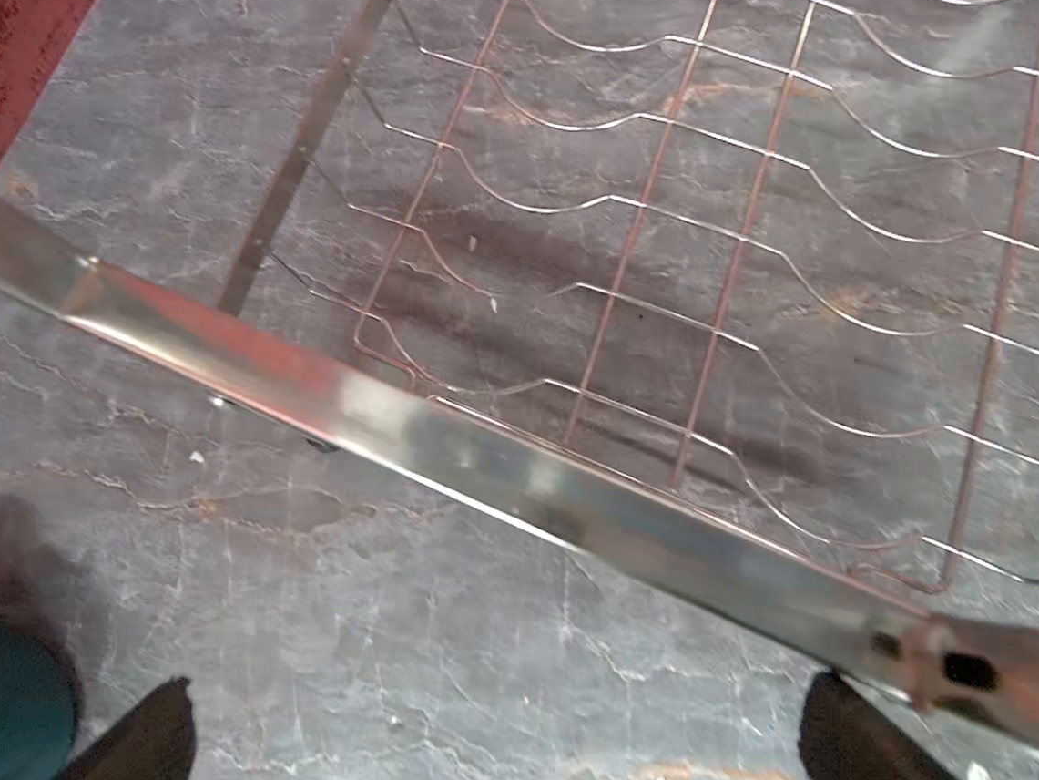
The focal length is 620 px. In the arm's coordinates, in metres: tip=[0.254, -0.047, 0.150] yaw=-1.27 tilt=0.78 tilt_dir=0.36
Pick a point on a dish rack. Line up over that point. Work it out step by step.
Dish rack: pixel (738, 185)
Where the gripper would land: (512, 634)
Error right in the picture ≈ 0.102 m
Error up in the picture ≈ 0.174 m
Picture right, in the arm's axes = (cos(yaw), sin(yaw)) = (cos(-1.27), sin(-1.27)) = (0.296, -0.955)
Picture up, in the arm's axes = (-sin(yaw), cos(yaw)) = (0.955, 0.296)
Move = error right × picture right + error up × picture up = 0.102 × (0.296, -0.955) + 0.174 × (0.955, 0.296) = (0.196, -0.046) m
New position = tip + move = (0.254, -0.047) + (0.196, -0.046) = (0.450, -0.093) m
Length of the move = √(0.196² + (-0.046)²) = 0.201 m
Lined up before moving (within 0.02 m)? 0.201 ≥ 0.02, so no
